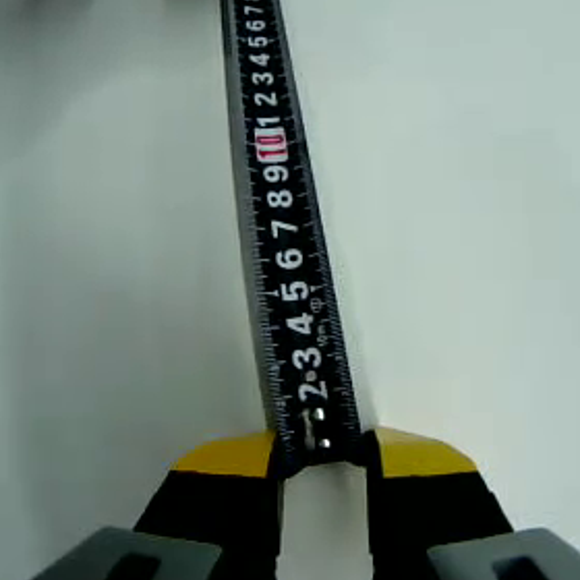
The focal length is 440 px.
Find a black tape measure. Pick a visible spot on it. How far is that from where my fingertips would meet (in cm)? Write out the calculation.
Where the fingertips would meet: pixel (324, 427), depth: about 12.5 cm
Black tape measure: pixel (291, 291), depth: about 12.4 cm
Ahead = object depth - fingertip depth = 12.4 - 12.5 = -0.1 cm
Right of the fingertips: about -1.0 cm
Down from the fingertips: about -4.3 cm
Total distance = sqrt(ahead^2 + right^2 + down^2) = sqrt((-0.1)^2 + (-1.0)^2 + (-4.3)^2) = 4.4 cm
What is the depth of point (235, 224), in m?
0.149
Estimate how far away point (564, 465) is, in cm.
12.0
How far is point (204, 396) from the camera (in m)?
0.130
